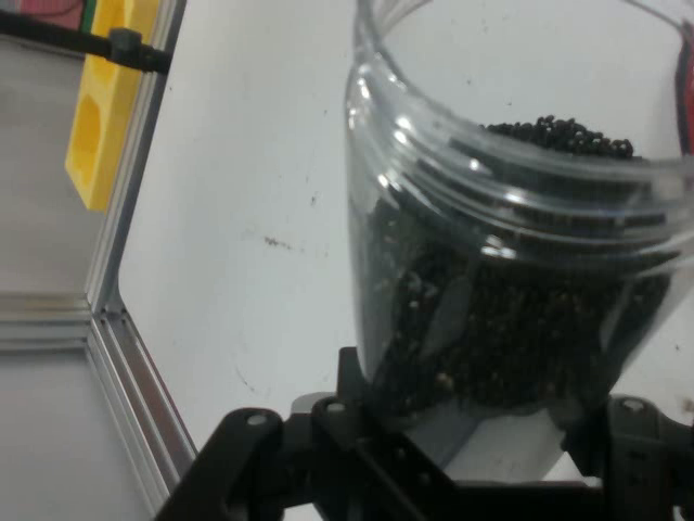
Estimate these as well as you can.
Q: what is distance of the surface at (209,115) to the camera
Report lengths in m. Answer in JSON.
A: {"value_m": 0.605}
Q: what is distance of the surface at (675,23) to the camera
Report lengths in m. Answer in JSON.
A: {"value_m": 0.272}
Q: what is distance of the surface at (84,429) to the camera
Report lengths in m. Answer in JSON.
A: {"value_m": 0.794}
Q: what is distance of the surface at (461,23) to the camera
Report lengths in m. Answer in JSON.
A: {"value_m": 0.354}
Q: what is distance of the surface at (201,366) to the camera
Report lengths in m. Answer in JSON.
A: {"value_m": 0.603}
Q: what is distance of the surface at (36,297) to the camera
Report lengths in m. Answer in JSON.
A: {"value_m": 0.899}
